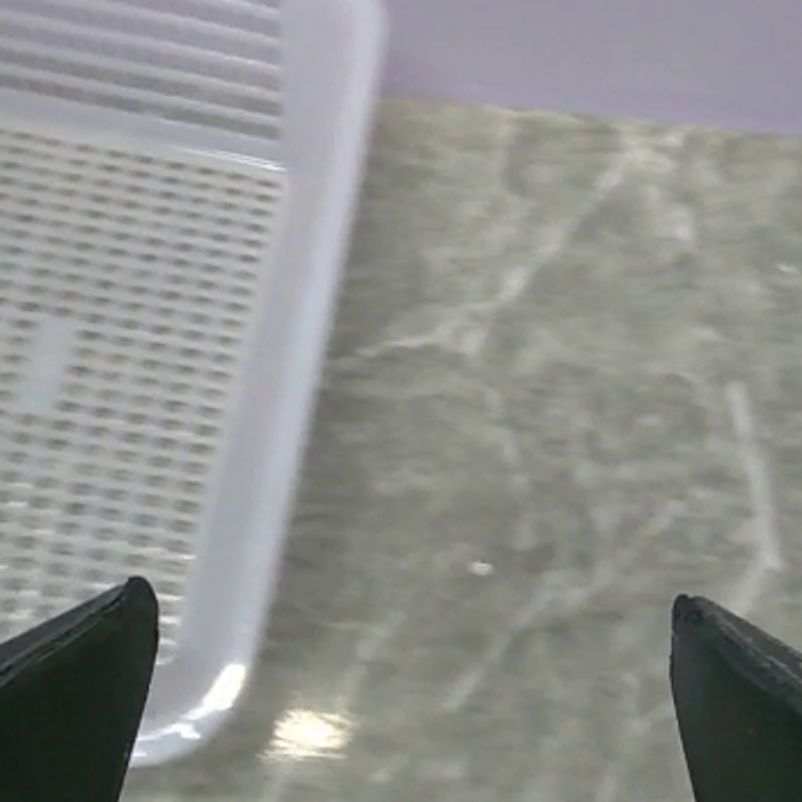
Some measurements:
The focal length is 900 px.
The straight-line distance between the gripper tips and the white basket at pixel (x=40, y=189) is 16.0in.
